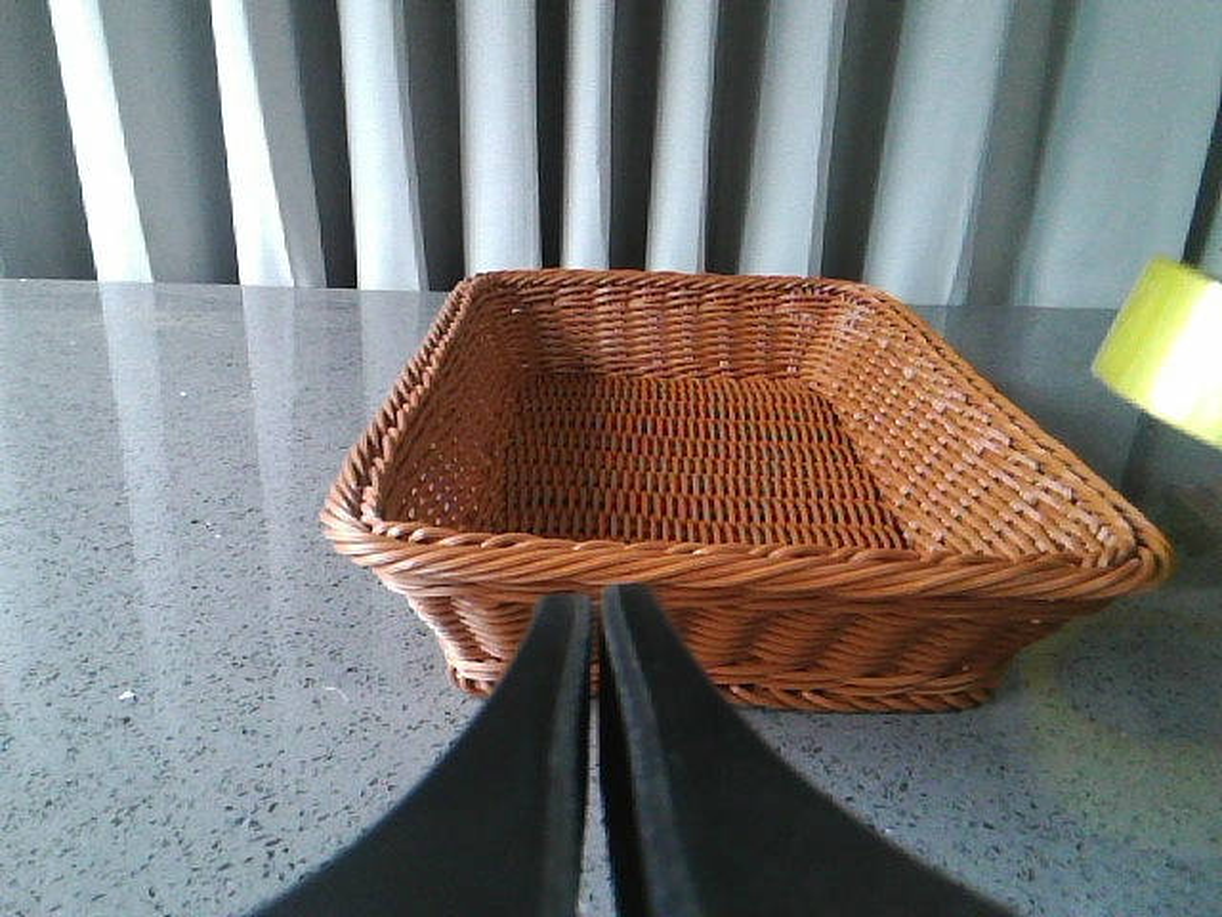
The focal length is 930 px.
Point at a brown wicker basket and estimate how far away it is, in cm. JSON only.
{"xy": [745, 438], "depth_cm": 47.1}
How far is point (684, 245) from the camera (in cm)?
74.4
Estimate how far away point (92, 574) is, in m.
0.36
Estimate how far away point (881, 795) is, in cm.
26.1
